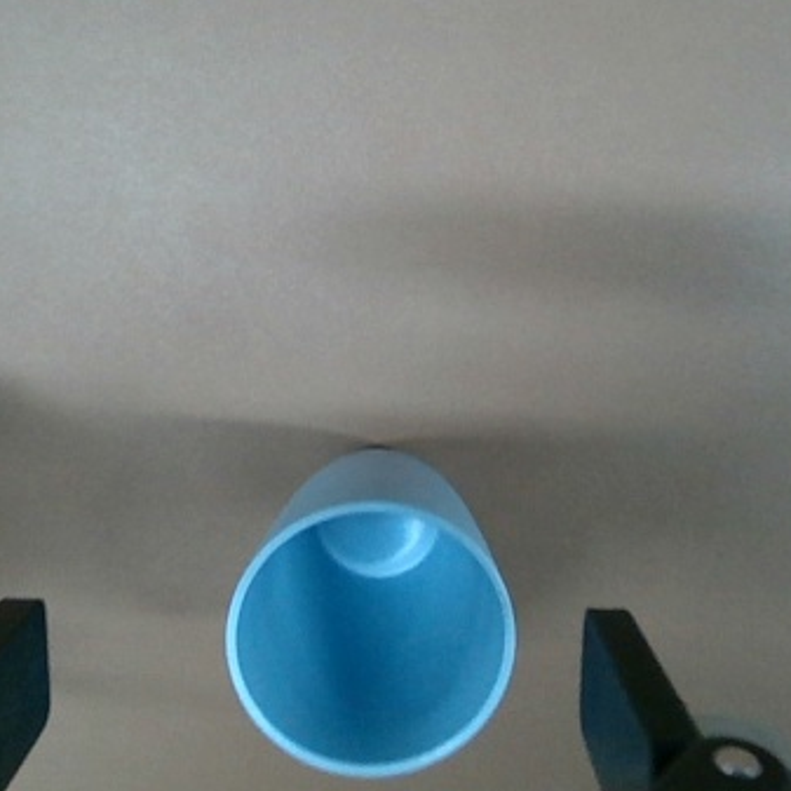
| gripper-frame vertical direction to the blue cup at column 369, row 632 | down |
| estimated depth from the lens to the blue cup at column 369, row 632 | 31.9 centimetres |
